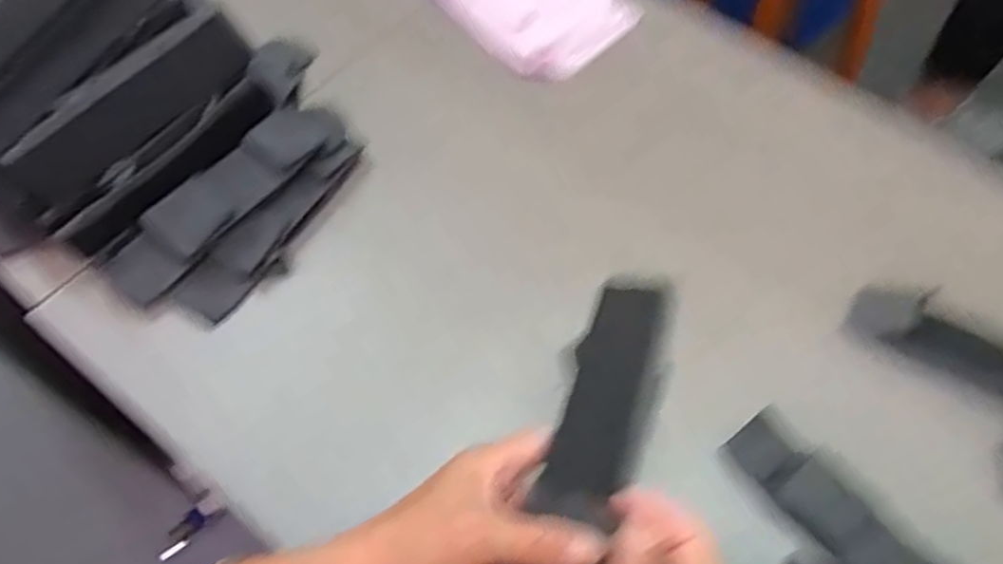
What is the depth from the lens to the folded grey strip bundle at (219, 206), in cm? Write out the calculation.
Edge pixels: (136, 307), (342, 120)
True size across the view ≈ 21.7 cm
Apparent size = √((342 - 136)² + (307 - 120)²) = 278 px
Focal length ≈ 750 px
Distance = focal length × true size / apparent size = 750 × 21.7 / 278 = 58.5 cm
